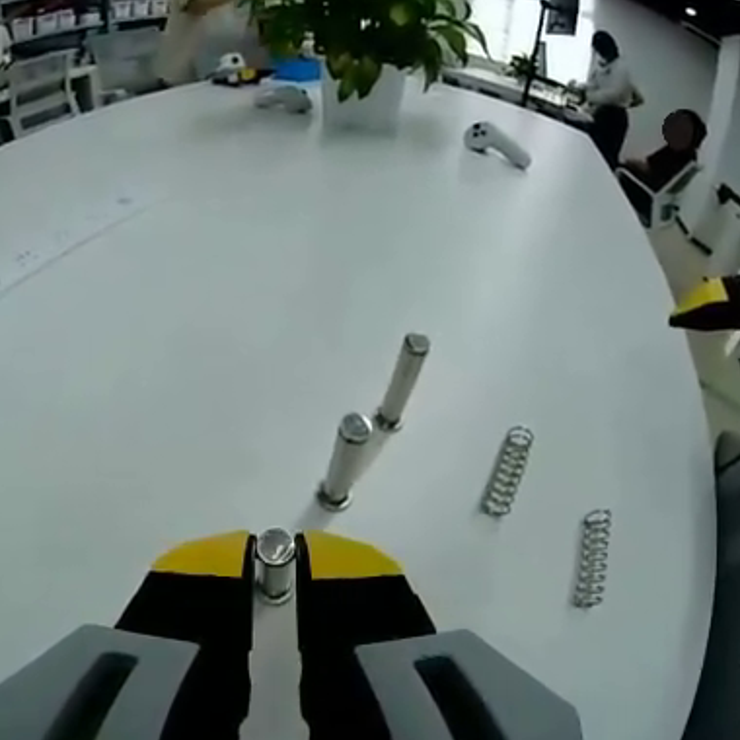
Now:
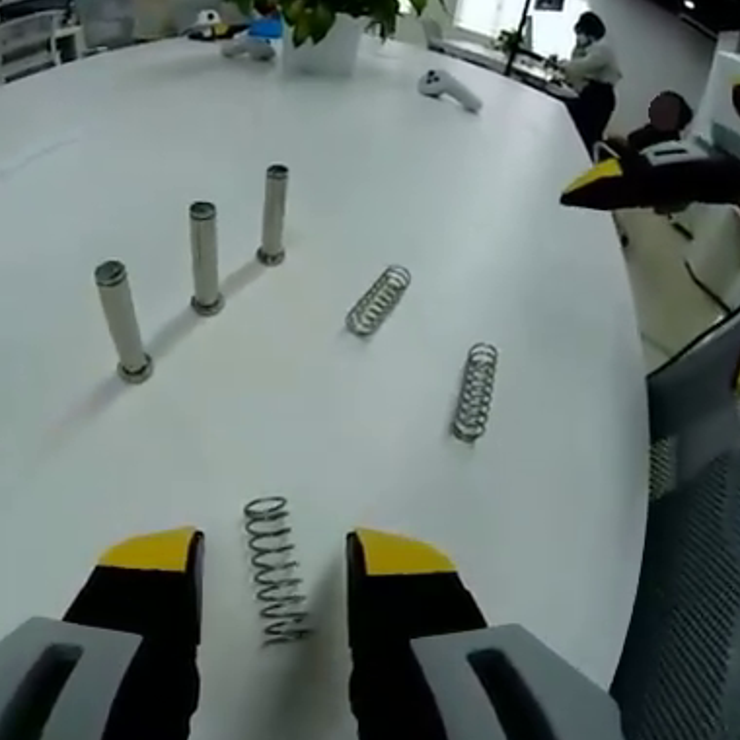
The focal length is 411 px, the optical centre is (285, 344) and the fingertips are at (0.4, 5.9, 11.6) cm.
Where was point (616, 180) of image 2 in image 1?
[723, 305]
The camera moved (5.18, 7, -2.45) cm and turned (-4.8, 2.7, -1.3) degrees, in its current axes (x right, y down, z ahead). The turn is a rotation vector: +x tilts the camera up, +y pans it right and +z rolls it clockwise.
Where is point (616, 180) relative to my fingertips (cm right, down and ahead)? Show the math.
In image 1: (723, 305)
Lens distortion: too large to triangulate
Depth ~ 17.0 cm
Right of the camera ~ 19.7 cm
Down from the camera ~ -9.8 cm
From the fingertips = (right, down, depth) - fingertips = (19.7, -9.8, 17.0) - (0.4, 5.9, 11.6) = (19.3, -15.7, 5.4) cm
Between the fingers? no
